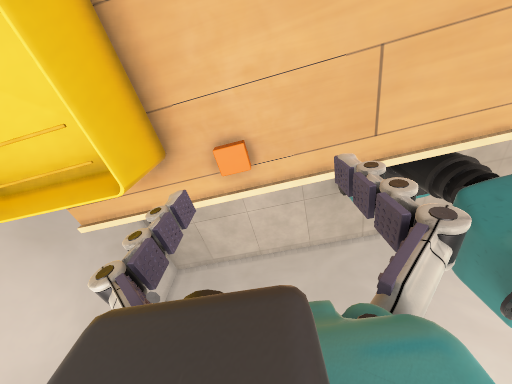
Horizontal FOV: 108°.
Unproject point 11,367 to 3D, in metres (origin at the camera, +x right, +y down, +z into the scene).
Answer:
(-0.821, 0.590, 0.629)

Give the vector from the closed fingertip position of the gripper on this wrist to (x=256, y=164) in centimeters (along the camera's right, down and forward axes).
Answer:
(-0.2, -4.6, 20.0)

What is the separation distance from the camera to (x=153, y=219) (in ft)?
0.40

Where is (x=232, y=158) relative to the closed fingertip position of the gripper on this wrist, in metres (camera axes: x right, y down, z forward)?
(-0.043, -0.052, 0.170)

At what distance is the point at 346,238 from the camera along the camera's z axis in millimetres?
1457

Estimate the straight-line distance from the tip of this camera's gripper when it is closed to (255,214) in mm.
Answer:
1195

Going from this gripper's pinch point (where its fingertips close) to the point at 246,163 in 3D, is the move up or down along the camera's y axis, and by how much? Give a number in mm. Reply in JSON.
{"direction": "up", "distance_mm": 44}

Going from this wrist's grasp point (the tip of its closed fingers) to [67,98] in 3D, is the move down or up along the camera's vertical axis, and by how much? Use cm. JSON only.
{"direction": "up", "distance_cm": 8.4}

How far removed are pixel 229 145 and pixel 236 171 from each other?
4.6 cm

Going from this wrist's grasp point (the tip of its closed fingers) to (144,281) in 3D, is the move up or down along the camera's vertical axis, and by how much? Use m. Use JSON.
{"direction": "down", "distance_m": 0.051}

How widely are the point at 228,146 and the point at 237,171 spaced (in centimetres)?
4.6

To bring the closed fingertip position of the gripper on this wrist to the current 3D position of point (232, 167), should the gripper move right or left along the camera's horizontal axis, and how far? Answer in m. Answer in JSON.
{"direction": "left", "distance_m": 0.044}

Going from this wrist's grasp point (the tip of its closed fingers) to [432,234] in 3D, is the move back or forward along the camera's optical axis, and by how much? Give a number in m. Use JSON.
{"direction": "back", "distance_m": 0.085}

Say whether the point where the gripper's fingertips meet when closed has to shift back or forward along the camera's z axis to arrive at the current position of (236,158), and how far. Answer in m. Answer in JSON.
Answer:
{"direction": "forward", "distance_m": 0.171}

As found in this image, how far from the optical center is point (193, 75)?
0.910ft

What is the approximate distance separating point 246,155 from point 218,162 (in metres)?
0.05

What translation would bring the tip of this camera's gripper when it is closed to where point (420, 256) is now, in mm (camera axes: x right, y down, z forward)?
(49, 26, -91)

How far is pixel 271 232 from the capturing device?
1420 millimetres

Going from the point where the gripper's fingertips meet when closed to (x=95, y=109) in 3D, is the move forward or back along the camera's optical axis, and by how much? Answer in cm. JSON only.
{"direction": "forward", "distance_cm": 5.8}

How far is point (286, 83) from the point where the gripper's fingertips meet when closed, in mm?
212
